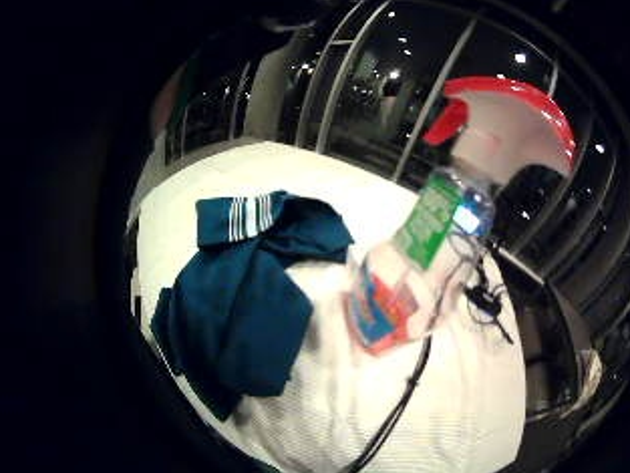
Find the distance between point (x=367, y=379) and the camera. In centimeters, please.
13.8 cm
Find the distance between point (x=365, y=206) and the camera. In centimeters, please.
43.6 cm
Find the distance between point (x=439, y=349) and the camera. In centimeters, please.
15.0 cm
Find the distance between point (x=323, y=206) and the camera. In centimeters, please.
28.8 cm
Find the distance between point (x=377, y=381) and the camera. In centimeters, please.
13.4 cm
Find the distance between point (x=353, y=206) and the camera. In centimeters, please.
43.1 cm
